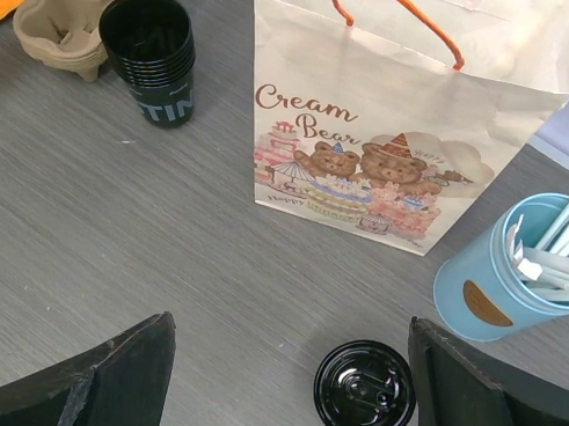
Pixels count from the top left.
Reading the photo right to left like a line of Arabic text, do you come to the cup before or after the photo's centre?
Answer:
before
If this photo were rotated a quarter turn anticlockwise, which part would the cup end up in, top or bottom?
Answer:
top
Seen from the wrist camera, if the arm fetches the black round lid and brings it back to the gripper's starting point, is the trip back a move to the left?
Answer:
yes
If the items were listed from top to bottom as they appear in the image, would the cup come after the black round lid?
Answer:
no
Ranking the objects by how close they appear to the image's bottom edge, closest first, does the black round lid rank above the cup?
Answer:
yes
